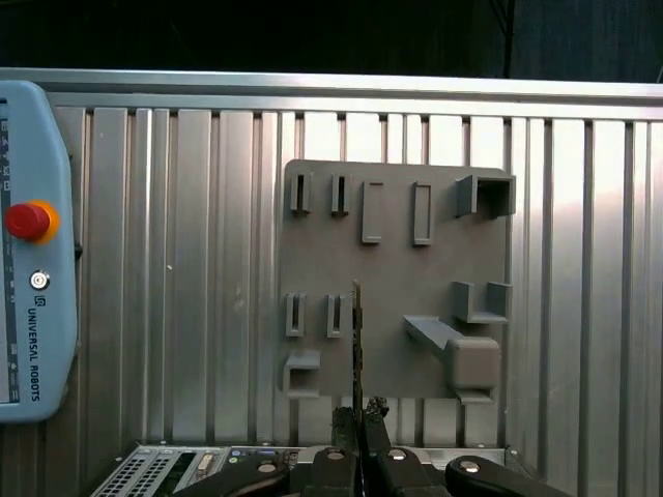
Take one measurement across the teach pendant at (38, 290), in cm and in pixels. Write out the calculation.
Real size ~ 28.3 cm
Endpoints: (38, 87), (38, 420)
Size in the image = 420 - 87 = 333 px
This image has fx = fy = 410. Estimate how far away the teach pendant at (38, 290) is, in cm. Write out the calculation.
Depth = focal length * real size / size in the image = 410 * 28.3 / 333 = 34.8 cm
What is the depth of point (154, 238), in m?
0.38
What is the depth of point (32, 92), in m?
0.34
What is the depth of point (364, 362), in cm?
38.2
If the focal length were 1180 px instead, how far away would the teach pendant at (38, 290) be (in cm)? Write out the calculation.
Depth = focal length * real size / size in the image = 1180 * 28.3 / 333 = 100.3 cm
